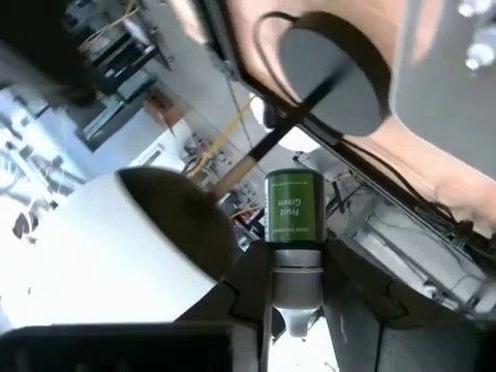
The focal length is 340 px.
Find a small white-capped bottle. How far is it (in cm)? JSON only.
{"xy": [489, 48], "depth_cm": 17.9}
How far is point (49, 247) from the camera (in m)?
0.266
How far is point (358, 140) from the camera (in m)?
0.464
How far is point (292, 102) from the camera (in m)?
0.530
